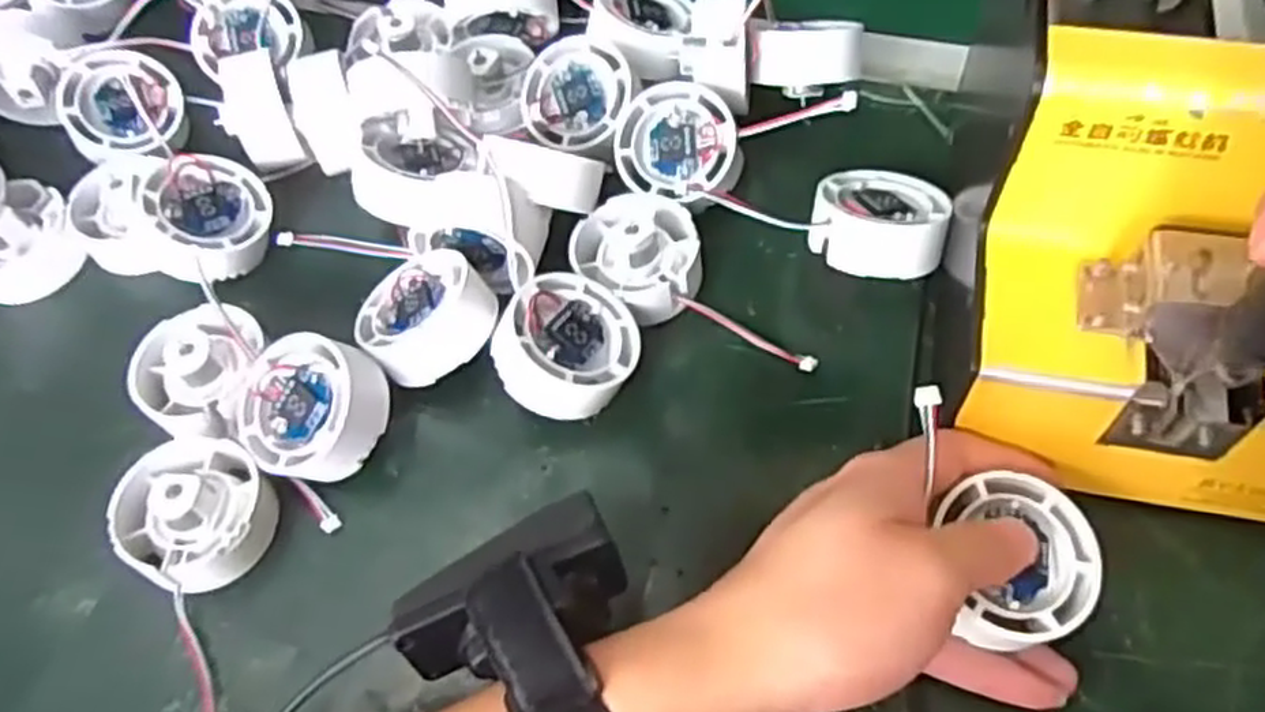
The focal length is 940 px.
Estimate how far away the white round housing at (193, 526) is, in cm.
35.5
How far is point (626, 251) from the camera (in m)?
0.391
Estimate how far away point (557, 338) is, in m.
0.362
